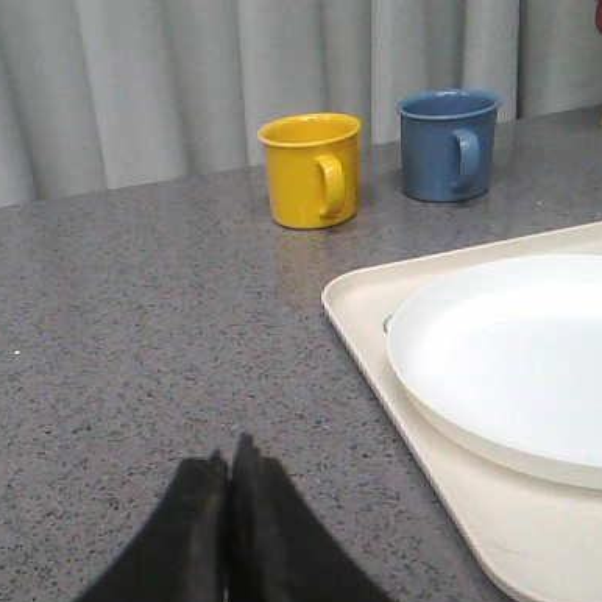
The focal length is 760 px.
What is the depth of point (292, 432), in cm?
36.8
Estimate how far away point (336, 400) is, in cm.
38.6
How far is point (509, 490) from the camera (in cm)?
31.5
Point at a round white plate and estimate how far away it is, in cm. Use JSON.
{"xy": [577, 370], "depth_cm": 37.9}
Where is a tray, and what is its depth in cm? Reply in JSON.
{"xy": [580, 554], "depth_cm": 28.2}
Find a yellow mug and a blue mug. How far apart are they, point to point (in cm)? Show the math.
Yellow mug: at (314, 152), depth ≈ 54.6 cm
Blue mug: at (448, 125), depth ≈ 56.0 cm
Gap in the image plane ≈ 10.1 cm
Depth gap = 56.0 − 54.6 = 1.4 cm
Straight-line distance = √(gap in the image plane² + depth gap²) = √(10.1² + 1.4²) = 10.2 cm
